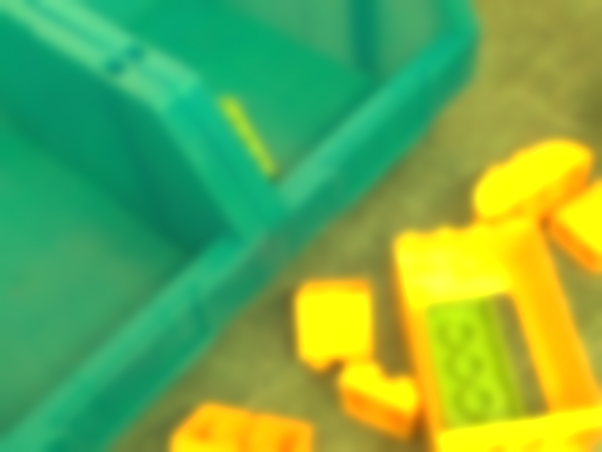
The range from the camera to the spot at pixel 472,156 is 0.380 m.
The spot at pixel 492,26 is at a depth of 0.441 m.
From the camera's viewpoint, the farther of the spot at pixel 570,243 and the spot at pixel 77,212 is the spot at pixel 77,212.
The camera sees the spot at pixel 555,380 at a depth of 0.288 m.
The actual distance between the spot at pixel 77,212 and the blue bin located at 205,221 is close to 0.109 m.
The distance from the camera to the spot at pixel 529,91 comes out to 0.404 m.
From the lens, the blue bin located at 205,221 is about 0.308 m away.
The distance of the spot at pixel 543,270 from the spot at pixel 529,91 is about 0.141 m.
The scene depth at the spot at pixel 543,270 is 0.302 m.
